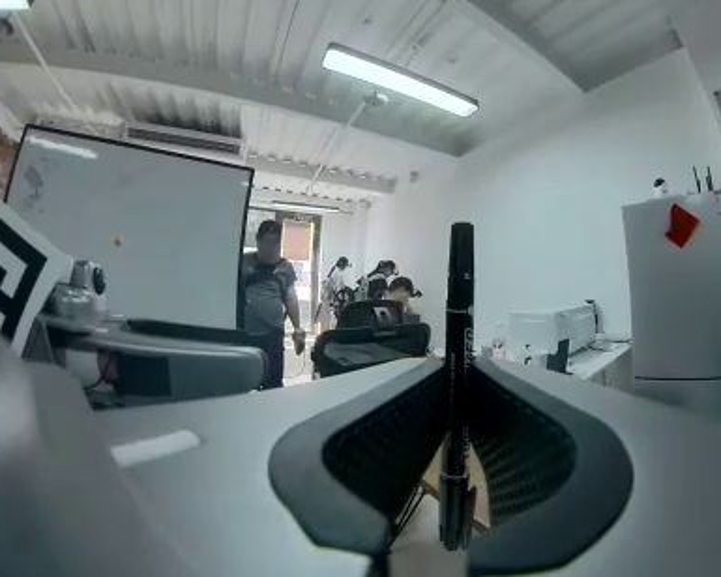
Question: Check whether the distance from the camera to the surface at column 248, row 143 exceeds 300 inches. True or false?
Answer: false

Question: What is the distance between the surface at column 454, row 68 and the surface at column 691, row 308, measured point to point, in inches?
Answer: 87.7 inches

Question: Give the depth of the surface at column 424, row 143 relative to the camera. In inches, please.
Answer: 108.3 inches

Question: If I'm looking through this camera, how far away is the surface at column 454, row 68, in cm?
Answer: 167.4 centimetres

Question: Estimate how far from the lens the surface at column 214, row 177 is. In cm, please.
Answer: 125.7 centimetres

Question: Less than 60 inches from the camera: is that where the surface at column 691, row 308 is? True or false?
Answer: true

